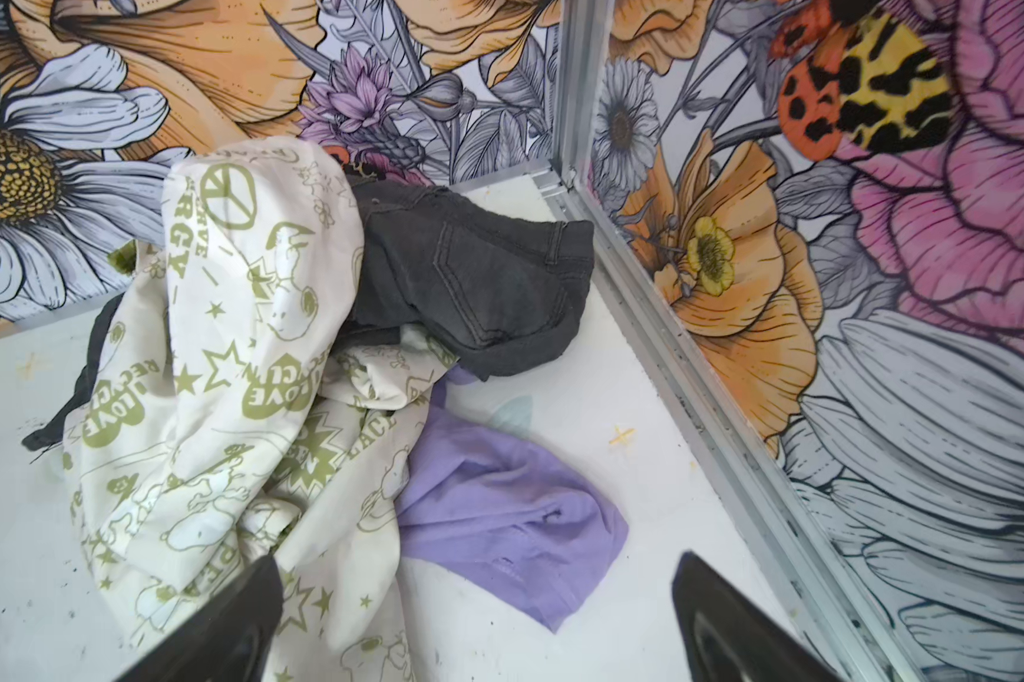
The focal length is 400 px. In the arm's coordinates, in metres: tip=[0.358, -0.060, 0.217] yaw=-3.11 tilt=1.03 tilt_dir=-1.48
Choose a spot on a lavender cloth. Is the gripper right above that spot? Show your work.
Lavender cloth: pixel (501, 513)
Spot straight below the gripper: (502, 599)
Gap right in the picture ~ 0.002 m
Gap up in the picture ~ 0.046 m
Picture right, in the arm's axes = (cos(yaw), sin(yaw)) = (cos(-3.11), sin(-3.11)) = (-1.000, -0.032)
Picture up, in the arm's axes = (-sin(yaw), cos(yaw)) = (0.032, -1.000)
Move = gap right * picture right + gap up * picture up = 0.002 * (-1.000, -0.032) + 0.046 * (0.032, -1.000) = (-0.001, -0.046) m
Target = tip + move = (0.358, -0.060) + (-0.001, -0.046) = (0.357, -0.106) m
Distance to move = sqrt((-0.001)**2 + (-0.046)**2) = 0.046 m
Lined up (within 0.02 m)? 0.046 >= 0.02, so no
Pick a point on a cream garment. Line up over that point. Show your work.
Cream garment: pixel (237, 442)
Spot straight below the gripper: (502, 599)
Gap right in the picture ~ -0.120 m
Gap up in the picture ~ 0.060 m
Picture right, in the arm's axes = (cos(yaw), sin(yaw)) = (cos(-3.11), sin(-3.11)) = (-1.000, -0.032)
Picture up, in the arm's axes = (-sin(yaw), cos(yaw)) = (0.032, -1.000)
Move = gap right * picture right + gap up * picture up = -0.120 * (-1.000, -0.032) + 0.060 * (0.032, -1.000) = (0.122, -0.056) m
Target = tip + move = (0.358, -0.060) + (0.122, -0.056) = (0.480, -0.116) m
Distance to move = sqrt(0.122**2 + (-0.056)**2) = 0.134 m
Lined up to begin with (within 0.02 m)? 0.134 >= 0.02, so no
